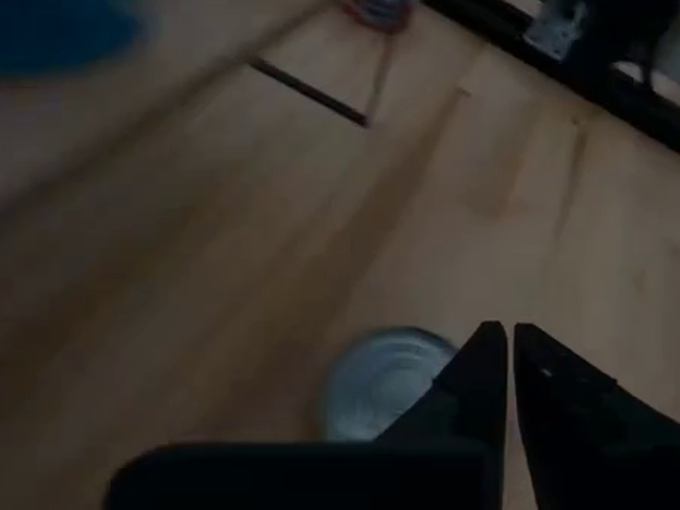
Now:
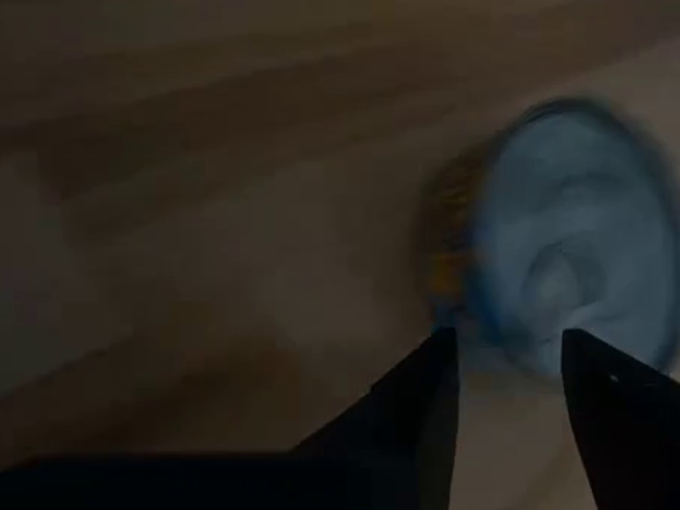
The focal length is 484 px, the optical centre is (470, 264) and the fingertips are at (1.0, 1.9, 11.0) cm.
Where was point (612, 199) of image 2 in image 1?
[402, 367]
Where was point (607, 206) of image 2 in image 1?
[400, 371]
